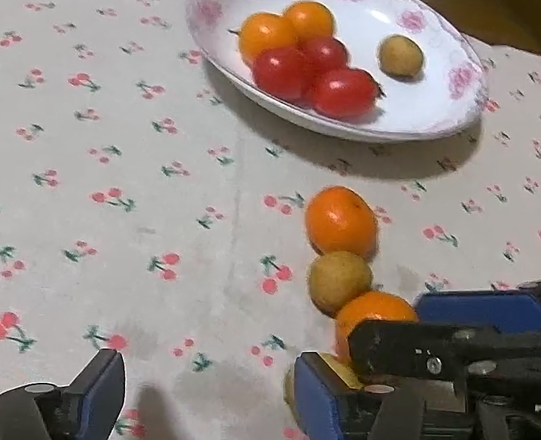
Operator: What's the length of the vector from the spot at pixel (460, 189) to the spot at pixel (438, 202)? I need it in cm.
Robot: 2.1 cm
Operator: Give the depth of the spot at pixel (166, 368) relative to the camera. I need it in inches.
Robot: The spot at pixel (166, 368) sits about 7.7 in away.
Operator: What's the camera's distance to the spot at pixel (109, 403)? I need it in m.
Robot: 0.123 m or so.
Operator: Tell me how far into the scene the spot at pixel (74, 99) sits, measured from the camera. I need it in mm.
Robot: Somewhere near 275 mm.
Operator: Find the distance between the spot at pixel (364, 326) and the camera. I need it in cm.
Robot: 18.3 cm or so.
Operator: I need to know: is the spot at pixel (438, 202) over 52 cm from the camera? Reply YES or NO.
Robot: NO
